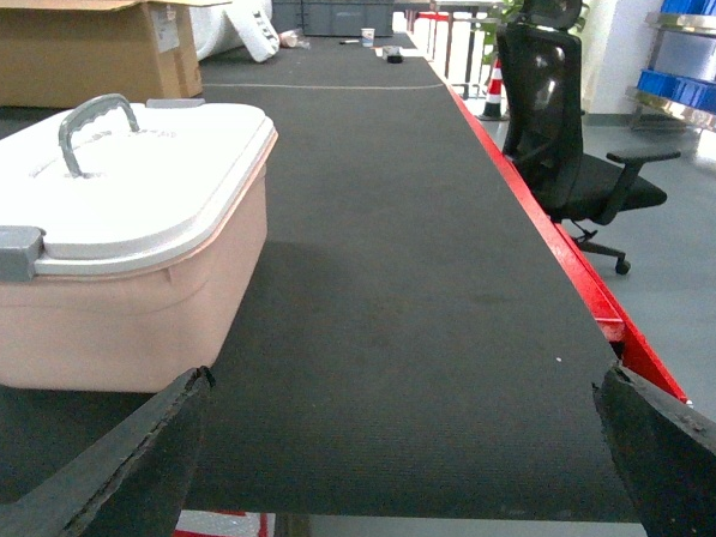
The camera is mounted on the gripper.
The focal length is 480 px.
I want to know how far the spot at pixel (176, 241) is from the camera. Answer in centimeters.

29.6 cm

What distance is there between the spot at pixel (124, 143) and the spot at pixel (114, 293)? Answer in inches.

7.6 in

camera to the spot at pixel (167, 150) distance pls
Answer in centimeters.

41.7 cm

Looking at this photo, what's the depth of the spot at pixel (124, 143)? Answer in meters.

0.436 m

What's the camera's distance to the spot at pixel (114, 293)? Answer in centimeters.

30.4 cm

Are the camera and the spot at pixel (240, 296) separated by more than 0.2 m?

Yes

